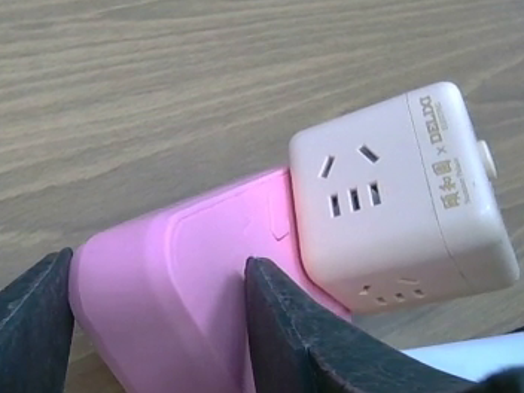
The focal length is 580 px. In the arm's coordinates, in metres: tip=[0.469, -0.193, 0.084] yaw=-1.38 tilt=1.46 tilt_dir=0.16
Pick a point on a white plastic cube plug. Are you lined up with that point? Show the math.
White plastic cube plug: at (401, 227)
Going straight down, the gripper lands at: (162, 268)
Error right in the image: about 0.067 m
Error up in the image: about 0.017 m
Image right, in the arm's axes = (cos(yaw), sin(yaw)) = (cos(-1.38), sin(-1.38)) = (0.190, -0.982)
Image up, in the arm's axes = (-sin(yaw), cos(yaw)) = (0.982, 0.190)
Move = error right * image right + error up * image up = 0.067 * (0.190, -0.982) + 0.017 * (0.982, 0.190) = (0.029, -0.063) m
New position = tip + move = (0.469, -0.193) + (0.029, -0.063) = (0.498, -0.256) m
Distance to move = sqrt(0.029^2 + (-0.063)^2) = 0.069 m
Lined up (within 0.02 m)? 0.069 >= 0.02, so no
